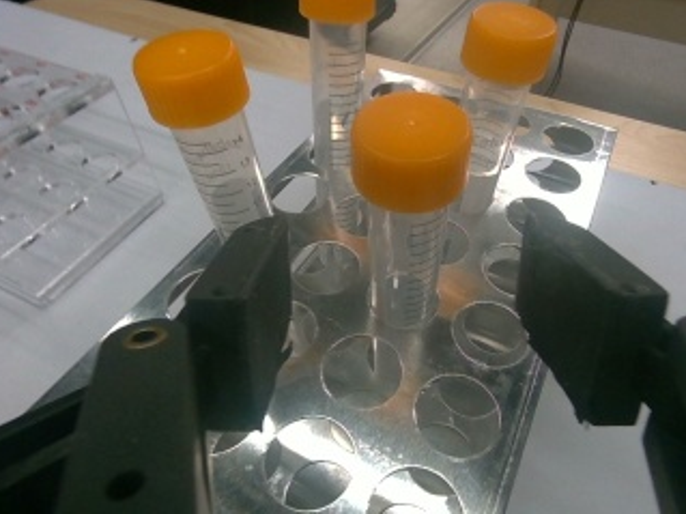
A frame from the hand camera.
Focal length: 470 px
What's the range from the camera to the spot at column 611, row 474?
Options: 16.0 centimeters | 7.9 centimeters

16.0 centimeters

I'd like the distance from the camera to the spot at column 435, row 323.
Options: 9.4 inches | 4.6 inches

4.6 inches

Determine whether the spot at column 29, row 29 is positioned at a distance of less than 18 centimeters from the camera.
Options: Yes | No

No

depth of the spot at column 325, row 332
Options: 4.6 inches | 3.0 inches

4.6 inches

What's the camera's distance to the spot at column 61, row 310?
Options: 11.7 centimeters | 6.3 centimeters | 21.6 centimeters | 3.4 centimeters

21.6 centimeters

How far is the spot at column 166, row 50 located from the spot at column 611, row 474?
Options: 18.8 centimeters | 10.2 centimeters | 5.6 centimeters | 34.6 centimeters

18.8 centimeters

